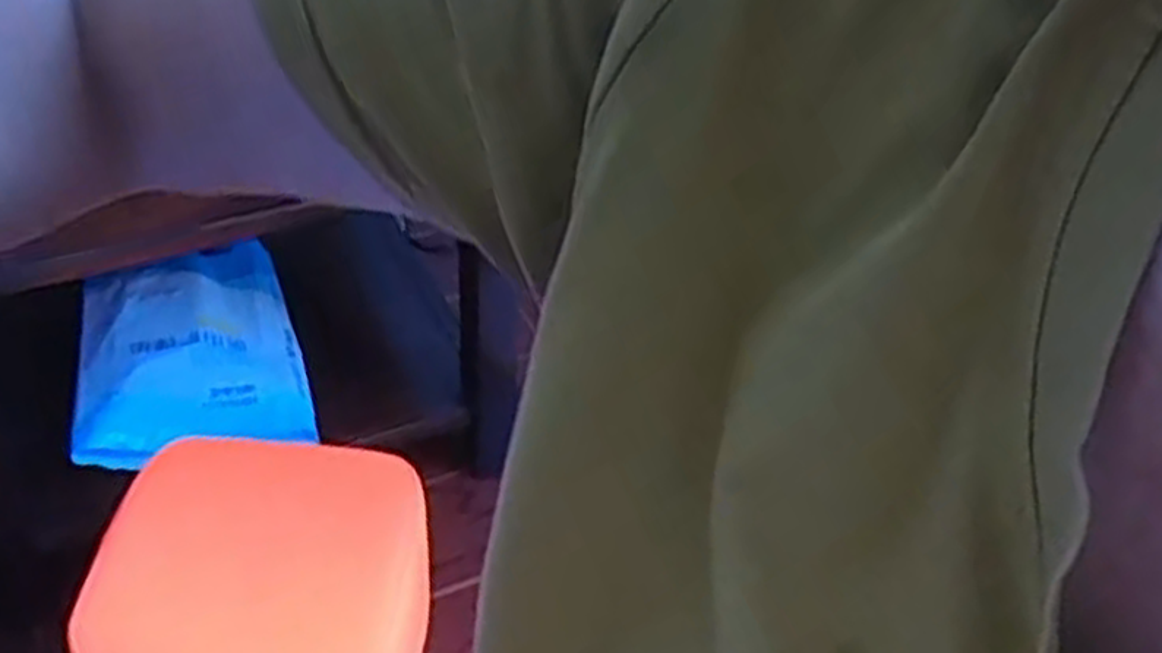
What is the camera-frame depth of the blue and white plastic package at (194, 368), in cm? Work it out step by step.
Edge pixels: (71, 424), (317, 424)
Physical span across the line of sight ≈ 26.0 cm
Apparent span = 317 − 71 = 246 px
Focal length ≈ 1120 px
Depth = focal length × physical span / apparent span = 1120 × 26.0 / 246 = 118.4 cm
